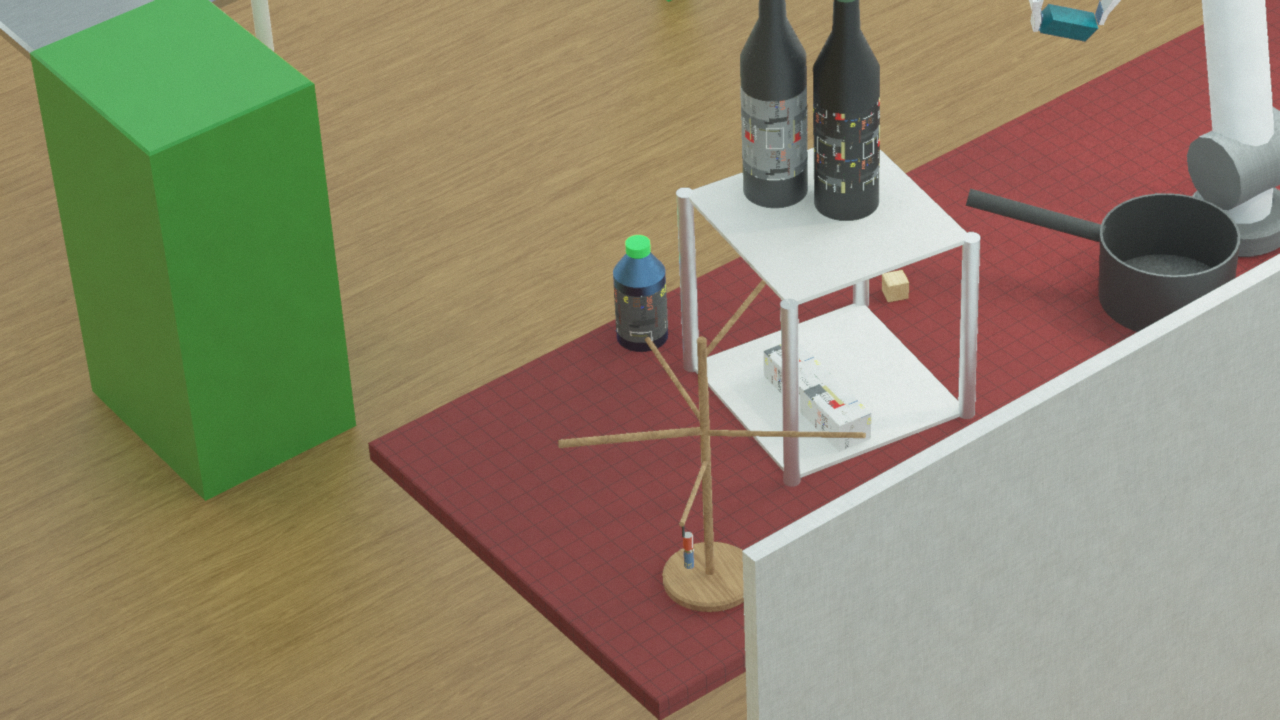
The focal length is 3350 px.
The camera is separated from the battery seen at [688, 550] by 351 cm.
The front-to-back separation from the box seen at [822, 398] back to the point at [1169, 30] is 228 cm.
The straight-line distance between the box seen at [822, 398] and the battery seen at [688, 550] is 50 cm.
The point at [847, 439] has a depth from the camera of 394 cm.
